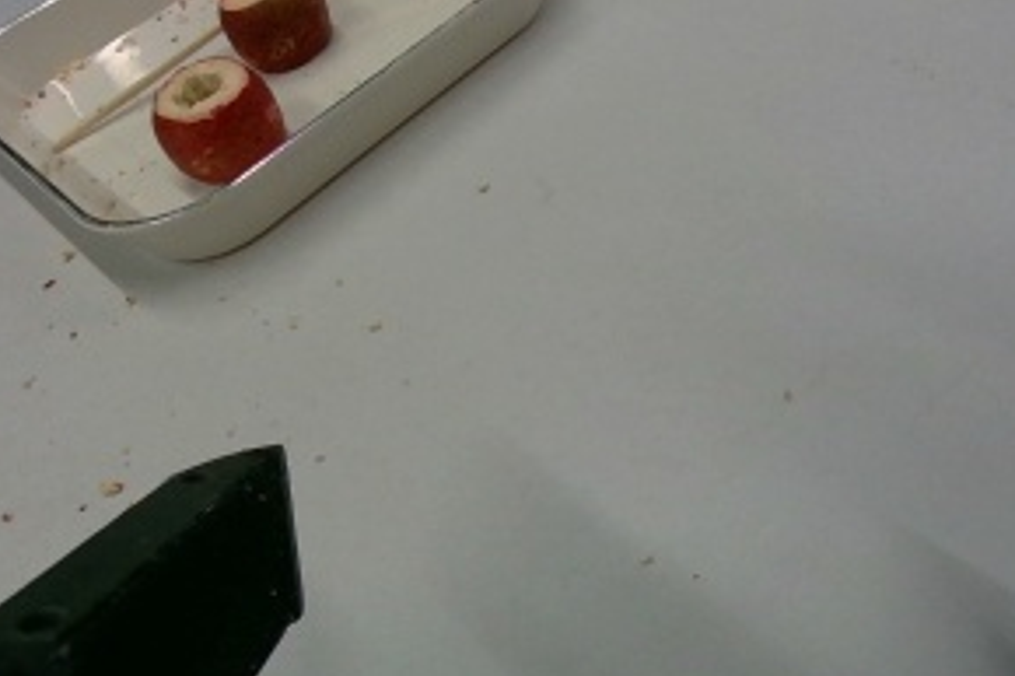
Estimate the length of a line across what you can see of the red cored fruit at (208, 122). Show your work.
Real size ~ 2.9 cm
Edge pixels: (167, 153), (263, 83)
Size in the image = sqrt((263 - 167)**2 + (153 - 83)**2) = 119 px
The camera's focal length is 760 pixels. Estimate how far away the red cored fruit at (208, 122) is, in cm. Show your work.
Distance = focal length * real size / size in the image = 760 * 2.9 / 119 = 18.5 cm
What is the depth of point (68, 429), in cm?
16.3
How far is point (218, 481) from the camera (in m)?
0.08
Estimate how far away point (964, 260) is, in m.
0.14
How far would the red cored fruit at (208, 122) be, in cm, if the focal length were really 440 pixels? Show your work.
Distance = focal length * real size / size in the image = 440 * 2.9 / 119 = 10.7 cm
